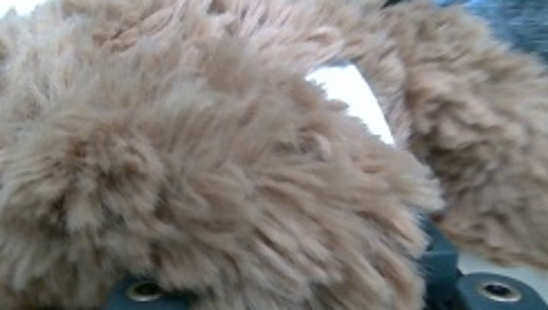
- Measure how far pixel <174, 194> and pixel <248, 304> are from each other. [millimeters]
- 21 millimeters
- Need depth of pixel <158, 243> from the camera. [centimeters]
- 7.4 centimeters
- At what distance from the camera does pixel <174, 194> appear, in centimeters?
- 7.6 centimeters
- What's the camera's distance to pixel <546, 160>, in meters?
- 0.148 meters
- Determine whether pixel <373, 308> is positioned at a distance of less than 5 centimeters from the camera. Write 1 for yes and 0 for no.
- 0
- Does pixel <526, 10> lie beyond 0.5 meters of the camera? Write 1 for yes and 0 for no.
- 0
